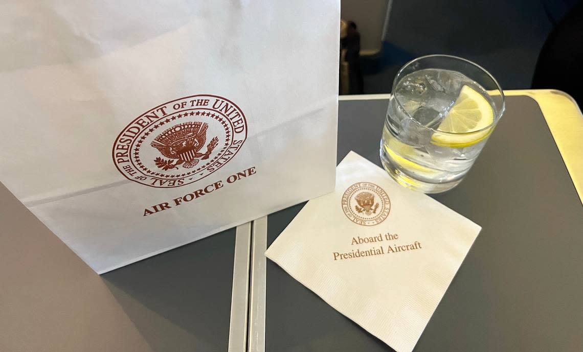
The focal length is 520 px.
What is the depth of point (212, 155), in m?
0.312
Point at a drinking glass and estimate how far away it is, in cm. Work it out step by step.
Pixel: (438, 121)
Endpoints: (407, 186), (467, 61)
Size in the image = √((467 − 407)² + (186 − 61)²) = 139 px
Physical size ≈ 10.4 cm
Distance from the camera = focal length × physical size ÷ size in the image = 520 × 10.4 ÷ 139 = 38.9 cm
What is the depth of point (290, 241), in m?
0.371
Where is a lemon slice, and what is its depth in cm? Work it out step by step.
Pixel: (466, 120)
Endpoints: (444, 146), (484, 97)
Size in the image = √((484 − 444)² + (146 − 97)²) = 63 px
Physical size ≈ 4.5 cm
Distance from the camera = focal length × physical size ÷ size in the image = 520 × 4.5 ÷ 63 = 37.1 cm
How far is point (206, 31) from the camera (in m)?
0.260
